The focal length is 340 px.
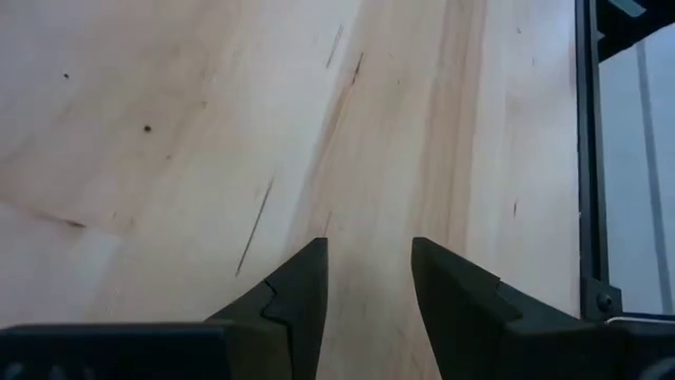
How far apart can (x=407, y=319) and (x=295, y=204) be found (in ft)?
0.201

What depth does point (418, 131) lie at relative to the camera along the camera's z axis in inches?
6.09

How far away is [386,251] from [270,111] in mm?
69

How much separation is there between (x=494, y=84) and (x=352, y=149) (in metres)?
0.103

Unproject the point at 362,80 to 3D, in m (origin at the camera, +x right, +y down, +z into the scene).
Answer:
(0.010, -0.049, 0.150)

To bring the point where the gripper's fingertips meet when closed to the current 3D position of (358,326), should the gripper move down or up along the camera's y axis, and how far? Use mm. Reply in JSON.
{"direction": "down", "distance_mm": 29}

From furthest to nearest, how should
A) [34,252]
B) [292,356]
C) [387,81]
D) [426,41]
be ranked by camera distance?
[426,41] → [387,81] → [34,252] → [292,356]

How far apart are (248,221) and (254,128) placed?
0.112 feet

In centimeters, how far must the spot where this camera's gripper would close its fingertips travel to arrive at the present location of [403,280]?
3.1

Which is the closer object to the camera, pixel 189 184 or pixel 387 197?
pixel 189 184

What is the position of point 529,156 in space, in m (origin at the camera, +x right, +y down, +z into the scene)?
(0.102, -0.020, 0.183)

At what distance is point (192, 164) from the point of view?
0.368 feet

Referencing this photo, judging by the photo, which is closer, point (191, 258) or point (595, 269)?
point (191, 258)

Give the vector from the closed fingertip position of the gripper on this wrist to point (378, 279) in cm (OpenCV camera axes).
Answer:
(0.4, 1.3, 1.9)

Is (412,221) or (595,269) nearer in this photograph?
(412,221)

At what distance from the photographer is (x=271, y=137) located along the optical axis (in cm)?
12.6

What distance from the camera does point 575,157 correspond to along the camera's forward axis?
0.199 metres

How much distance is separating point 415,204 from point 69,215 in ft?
0.387

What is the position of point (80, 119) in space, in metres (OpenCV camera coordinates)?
(-0.079, -0.022, 0.103)

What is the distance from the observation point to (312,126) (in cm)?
13.3

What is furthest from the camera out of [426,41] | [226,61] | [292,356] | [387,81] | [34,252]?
[426,41]

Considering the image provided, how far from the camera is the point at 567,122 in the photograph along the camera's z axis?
8.07 inches

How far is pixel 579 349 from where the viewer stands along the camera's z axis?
42 mm

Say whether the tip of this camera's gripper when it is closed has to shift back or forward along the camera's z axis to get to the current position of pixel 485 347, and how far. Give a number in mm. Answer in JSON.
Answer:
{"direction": "back", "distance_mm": 46}

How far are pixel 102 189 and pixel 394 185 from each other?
0.334ft

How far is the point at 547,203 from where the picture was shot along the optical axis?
179mm

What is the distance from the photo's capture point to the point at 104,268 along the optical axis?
96 mm
